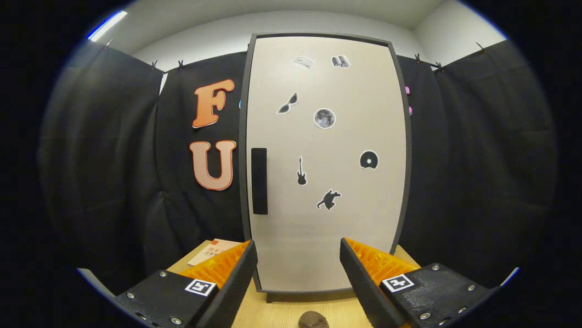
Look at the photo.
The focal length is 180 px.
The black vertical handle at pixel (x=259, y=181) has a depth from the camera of 34 centimeters.
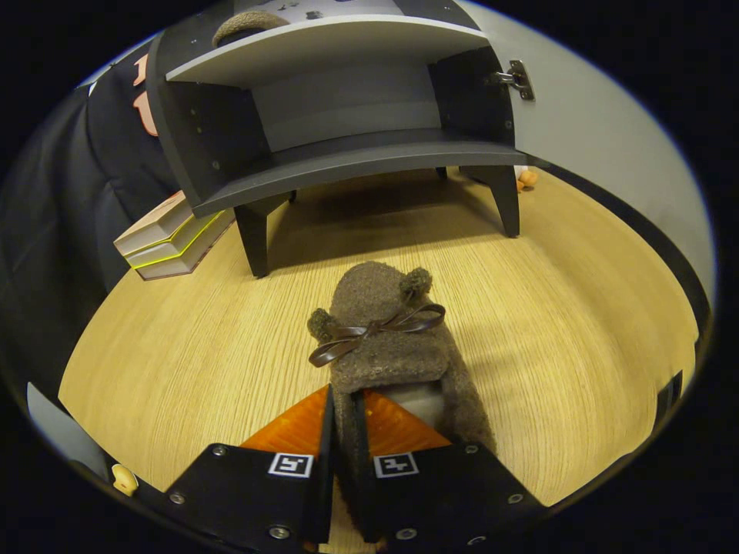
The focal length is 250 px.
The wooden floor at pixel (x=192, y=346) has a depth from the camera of 21 centimeters.
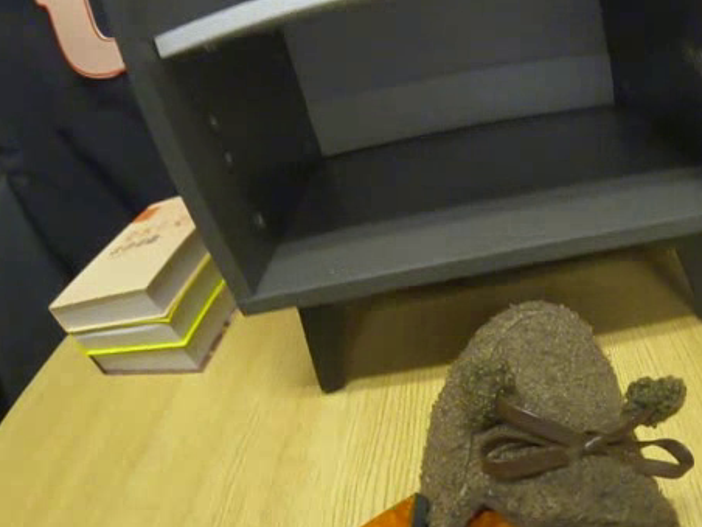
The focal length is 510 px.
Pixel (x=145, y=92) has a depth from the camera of 26 centimeters.
